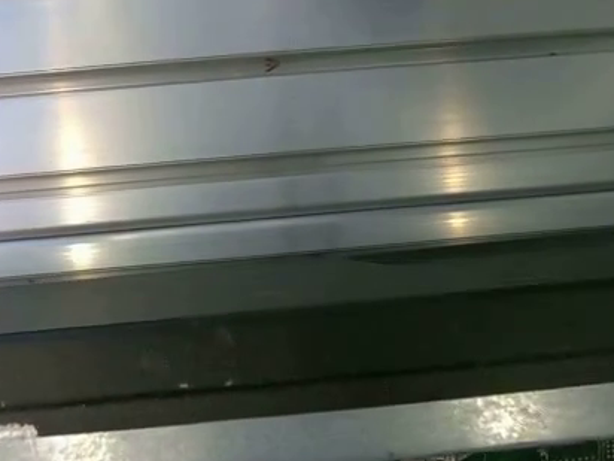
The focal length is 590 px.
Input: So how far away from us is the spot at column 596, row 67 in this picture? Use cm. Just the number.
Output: 26
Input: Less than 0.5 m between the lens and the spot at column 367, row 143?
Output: Yep
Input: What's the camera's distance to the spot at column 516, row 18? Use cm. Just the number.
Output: 25
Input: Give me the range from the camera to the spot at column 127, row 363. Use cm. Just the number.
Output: 6
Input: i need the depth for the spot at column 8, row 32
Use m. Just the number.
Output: 0.23
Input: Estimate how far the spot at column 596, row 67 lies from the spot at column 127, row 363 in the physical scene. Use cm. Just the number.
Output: 25
